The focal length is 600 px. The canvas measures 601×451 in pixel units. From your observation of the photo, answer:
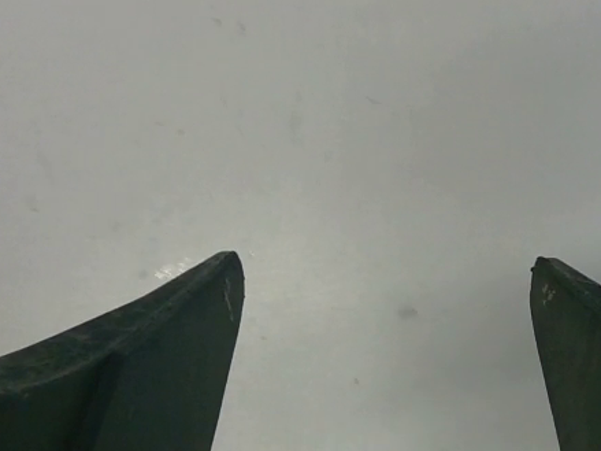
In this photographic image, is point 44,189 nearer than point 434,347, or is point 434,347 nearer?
point 434,347

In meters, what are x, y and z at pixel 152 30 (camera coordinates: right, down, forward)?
(-0.101, -0.136, 0.428)

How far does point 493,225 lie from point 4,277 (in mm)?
322

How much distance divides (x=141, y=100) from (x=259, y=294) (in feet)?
0.510

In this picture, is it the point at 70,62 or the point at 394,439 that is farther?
the point at 70,62

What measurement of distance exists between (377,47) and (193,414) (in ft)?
1.079

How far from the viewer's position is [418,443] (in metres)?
0.366

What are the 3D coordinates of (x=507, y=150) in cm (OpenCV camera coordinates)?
(13.7, -5.0, 37.6)

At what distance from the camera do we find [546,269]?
0.127 meters

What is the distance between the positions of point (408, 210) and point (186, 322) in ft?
0.936

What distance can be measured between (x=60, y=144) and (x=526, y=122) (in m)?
0.315

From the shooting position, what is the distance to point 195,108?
41.6cm

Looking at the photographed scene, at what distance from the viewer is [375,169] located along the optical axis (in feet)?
1.280

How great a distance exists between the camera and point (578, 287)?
0.108 meters

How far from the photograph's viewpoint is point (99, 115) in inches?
16.81

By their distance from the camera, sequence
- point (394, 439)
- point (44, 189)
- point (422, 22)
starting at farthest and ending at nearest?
point (44, 189) → point (422, 22) → point (394, 439)

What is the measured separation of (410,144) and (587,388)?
0.988 feet

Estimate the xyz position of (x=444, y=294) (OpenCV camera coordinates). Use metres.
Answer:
(0.092, 0.044, 0.373)

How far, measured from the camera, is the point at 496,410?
0.360 m

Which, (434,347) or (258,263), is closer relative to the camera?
(434,347)

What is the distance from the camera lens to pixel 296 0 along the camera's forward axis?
1.353ft

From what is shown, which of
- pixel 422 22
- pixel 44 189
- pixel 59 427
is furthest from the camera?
pixel 44 189

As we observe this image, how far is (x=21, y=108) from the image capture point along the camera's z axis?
43.7 centimetres
